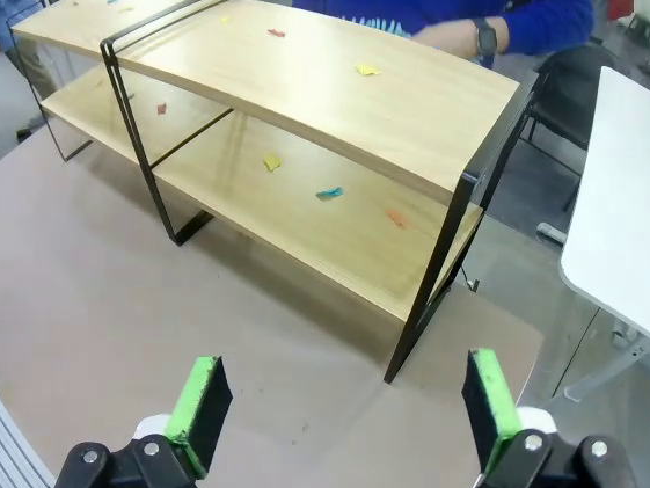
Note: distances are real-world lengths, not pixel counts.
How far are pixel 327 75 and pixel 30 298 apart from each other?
60.5 cm

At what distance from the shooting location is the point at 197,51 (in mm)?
388

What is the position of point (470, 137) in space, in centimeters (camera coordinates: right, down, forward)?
(11.2, -8.3, 30.4)

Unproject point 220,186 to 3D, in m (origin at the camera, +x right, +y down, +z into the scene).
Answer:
(-0.133, -0.074, 0.520)

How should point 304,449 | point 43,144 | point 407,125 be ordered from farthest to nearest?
point 43,144
point 304,449
point 407,125

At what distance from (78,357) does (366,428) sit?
16.75 inches

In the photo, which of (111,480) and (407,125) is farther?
(407,125)

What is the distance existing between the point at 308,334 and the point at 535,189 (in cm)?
189.4

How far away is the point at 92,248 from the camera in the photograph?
0.654 meters

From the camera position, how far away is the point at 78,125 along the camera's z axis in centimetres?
62.3

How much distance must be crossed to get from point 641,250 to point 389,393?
0.645 meters

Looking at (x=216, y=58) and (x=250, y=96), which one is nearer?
(x=250, y=96)

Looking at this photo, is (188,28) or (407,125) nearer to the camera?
(407,125)

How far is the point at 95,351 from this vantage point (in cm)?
53.8

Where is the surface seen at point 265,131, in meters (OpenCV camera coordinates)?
(-0.086, -0.163, 0.589)

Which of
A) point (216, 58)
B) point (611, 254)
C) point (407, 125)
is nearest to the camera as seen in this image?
point (407, 125)

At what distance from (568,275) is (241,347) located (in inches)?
22.78

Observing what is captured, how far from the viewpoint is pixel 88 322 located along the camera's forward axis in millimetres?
567

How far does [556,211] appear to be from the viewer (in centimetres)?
192.4

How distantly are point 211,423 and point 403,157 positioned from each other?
0.225 meters

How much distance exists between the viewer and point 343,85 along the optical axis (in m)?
0.343

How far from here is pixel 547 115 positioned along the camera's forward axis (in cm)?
183.8

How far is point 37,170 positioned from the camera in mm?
784
